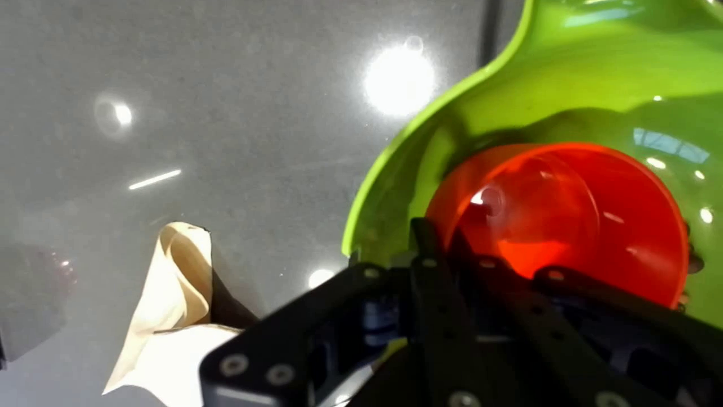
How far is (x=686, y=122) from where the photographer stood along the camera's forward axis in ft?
0.578

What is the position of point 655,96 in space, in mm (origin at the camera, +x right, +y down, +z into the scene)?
(124, -45, 175)

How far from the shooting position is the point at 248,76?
0.790ft

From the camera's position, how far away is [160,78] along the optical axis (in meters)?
0.261

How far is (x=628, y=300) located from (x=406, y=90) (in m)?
0.143

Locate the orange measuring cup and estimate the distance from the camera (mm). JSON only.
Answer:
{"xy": [621, 214], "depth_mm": 180}

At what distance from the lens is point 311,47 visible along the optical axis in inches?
8.77

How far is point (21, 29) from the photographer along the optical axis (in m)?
0.282

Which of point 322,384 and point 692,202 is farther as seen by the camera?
point 692,202

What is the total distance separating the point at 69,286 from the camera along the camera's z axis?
1.205 ft

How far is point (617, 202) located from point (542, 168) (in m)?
0.034

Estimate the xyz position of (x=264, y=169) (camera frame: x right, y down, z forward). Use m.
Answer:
(-0.061, -0.021, 0.260)

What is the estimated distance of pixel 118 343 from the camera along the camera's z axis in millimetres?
375

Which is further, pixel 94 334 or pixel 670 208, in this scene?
pixel 94 334

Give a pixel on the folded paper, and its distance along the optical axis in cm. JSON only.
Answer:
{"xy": [164, 304], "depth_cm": 29.8}

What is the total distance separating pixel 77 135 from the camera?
11.80 inches

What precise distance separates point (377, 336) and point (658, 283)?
0.122 m

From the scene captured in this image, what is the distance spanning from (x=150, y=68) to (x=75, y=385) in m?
0.354

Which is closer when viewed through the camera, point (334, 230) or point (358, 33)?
point (358, 33)
